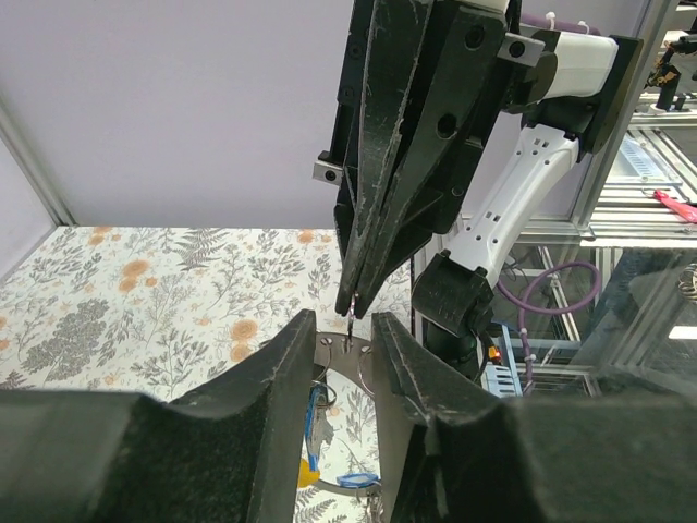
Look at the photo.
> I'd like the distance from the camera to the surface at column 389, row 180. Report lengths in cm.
Roughly 16.4 centimeters
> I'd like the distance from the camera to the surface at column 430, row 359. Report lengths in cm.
Roughly 9.9 centimeters
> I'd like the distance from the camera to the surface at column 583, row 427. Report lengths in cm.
Roughly 3.2 centimeters
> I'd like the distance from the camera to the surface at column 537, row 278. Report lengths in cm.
Roughly 63.8 centimeters
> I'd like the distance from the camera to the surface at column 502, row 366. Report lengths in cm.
Roughly 55.1 centimeters
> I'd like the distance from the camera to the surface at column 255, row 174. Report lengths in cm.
Roughly 78.7 centimeters
